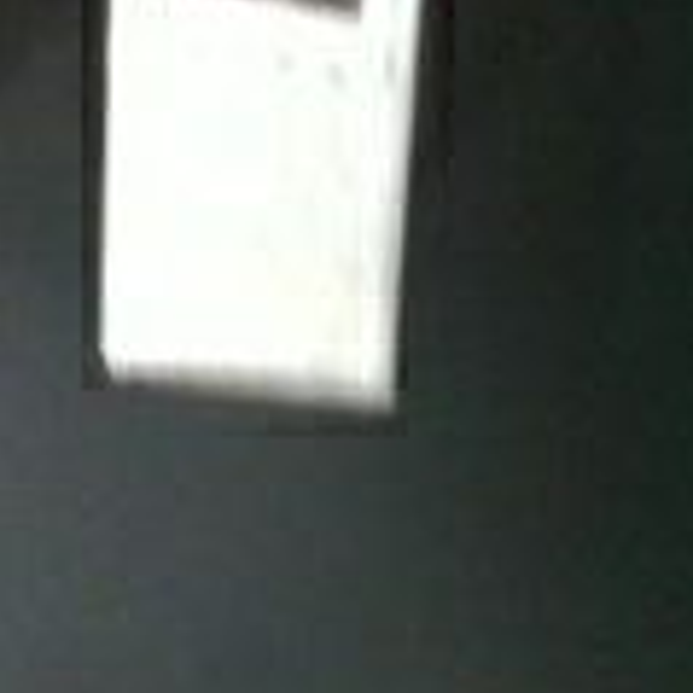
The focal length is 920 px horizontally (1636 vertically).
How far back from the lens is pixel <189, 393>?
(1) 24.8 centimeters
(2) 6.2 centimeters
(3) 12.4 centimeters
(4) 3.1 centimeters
3
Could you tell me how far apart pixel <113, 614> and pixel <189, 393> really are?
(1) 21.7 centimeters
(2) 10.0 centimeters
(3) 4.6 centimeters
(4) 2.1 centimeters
4
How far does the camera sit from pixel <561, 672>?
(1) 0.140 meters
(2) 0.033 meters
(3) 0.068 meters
1
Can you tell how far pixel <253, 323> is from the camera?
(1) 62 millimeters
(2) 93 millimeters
2
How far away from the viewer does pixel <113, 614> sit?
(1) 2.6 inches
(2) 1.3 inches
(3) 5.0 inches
3
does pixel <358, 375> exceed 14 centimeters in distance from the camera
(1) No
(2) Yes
1
